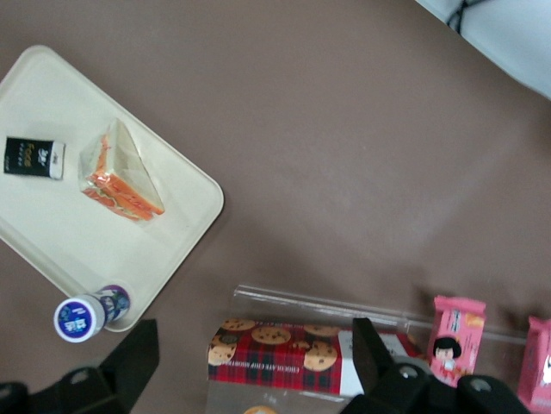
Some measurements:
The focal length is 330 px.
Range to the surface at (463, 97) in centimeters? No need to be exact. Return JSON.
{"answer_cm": 45}

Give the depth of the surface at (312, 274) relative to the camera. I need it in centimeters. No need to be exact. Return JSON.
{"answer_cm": 46}

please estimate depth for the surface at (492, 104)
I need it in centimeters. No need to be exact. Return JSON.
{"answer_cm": 45}

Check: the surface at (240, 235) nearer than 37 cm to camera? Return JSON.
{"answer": false}

